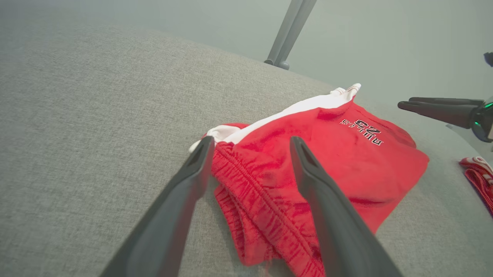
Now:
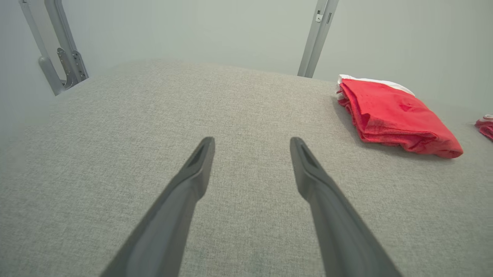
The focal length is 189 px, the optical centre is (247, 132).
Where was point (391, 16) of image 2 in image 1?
out of view
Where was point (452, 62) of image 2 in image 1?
[434, 65]
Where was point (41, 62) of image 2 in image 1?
out of view
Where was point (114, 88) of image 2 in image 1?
out of view
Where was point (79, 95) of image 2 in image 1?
out of view
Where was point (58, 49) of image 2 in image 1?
out of view
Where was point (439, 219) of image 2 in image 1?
out of view
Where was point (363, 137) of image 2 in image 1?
hidden
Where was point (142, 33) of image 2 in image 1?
out of view
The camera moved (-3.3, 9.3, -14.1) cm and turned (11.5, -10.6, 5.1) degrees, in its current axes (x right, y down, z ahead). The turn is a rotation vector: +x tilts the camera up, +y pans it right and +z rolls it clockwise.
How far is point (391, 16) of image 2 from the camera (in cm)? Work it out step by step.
Same point in image 1: out of view, so can't triangulate
Depth by eye ≈ 64.8 cm
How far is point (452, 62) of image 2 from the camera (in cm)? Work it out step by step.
Same point in image 1: (434, 65)
Lens distortion: too large to triangulate
Depth by eye ≈ 71.6 cm
